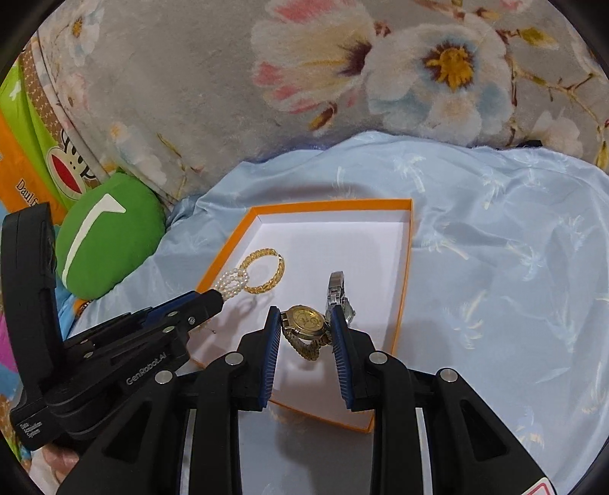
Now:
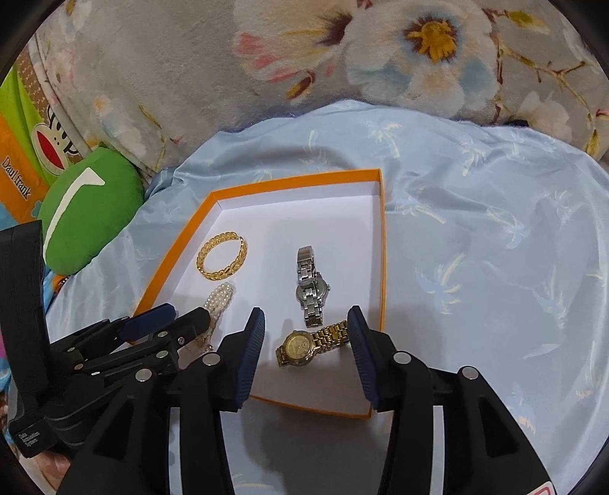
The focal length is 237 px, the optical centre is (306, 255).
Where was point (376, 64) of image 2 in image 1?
[397, 94]
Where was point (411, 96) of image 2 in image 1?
[431, 125]
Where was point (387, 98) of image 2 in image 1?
[407, 127]
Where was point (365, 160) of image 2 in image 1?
[393, 194]
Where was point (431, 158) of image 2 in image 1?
[454, 193]
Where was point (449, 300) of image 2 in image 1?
[473, 335]
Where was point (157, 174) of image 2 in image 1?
[178, 202]
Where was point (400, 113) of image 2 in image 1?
[423, 145]
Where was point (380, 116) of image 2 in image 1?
[404, 149]
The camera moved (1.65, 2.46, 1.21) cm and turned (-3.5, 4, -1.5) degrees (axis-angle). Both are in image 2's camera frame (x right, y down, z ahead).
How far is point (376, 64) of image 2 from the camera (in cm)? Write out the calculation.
Same point in image 1: (397, 94)
Lens distortion: too large to triangulate
Depth ≈ 21.9 cm
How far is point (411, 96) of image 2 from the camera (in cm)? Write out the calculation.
Same point in image 1: (431, 125)
Lens distortion: too large to triangulate
Depth ≈ 24.3 cm
